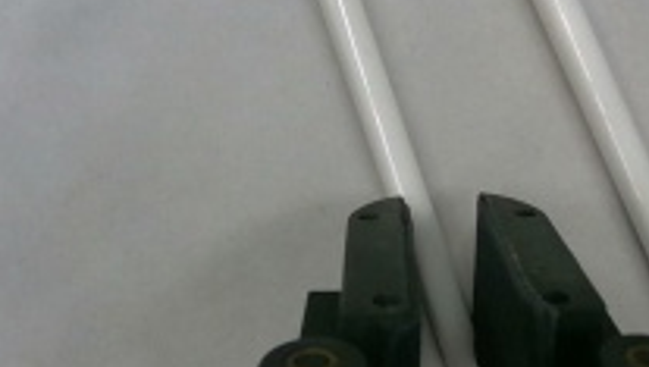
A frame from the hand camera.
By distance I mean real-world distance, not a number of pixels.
Distance between the spot at <230, 142> and the spot at <481, 296> please Straight line: 0.051 m.
Please tell me the depth of the spot at <142, 155> as seen from the camera. Roughly 0.118 m.
What's the z-distance of the spot at <628, 117> from the camera? About 0.111 m from the camera.
distance camera the spot at <23, 54> It's about 0.122 m away.
What's the camera depth reading for the spot at <481, 296>? About 0.089 m.
Depth estimate for the spot at <506, 145>, please. Roughly 0.113 m.
How far does the spot at <23, 54> sit from the spot at <286, 261>? Estimated: 0.058 m.
